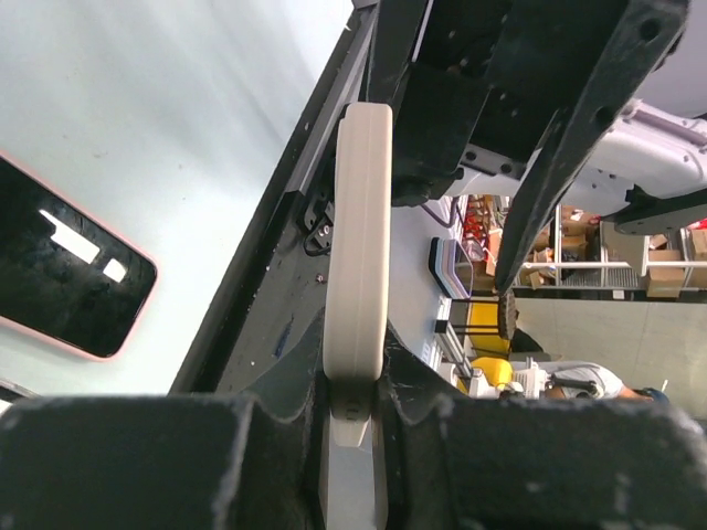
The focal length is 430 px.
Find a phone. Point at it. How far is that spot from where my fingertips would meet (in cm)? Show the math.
Where the fingertips would meet: at (352, 319), depth: about 14.9 cm
Phone: at (74, 284), depth: about 24.9 cm
Ahead = object depth - fingertip depth = 24.9 - 14.9 = 10.0 cm
Right of the fingertips: about -16.3 cm
Down from the fingertips: about -0.8 cm
Straight-line distance = sqrt(ahead^2 + right^2 + down^2) = sqrt(10.0^2 + (-16.3)^2 + (-0.8)^2) = 19.1 cm
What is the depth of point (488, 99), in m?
0.22
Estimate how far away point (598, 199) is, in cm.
44.9
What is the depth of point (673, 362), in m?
4.18
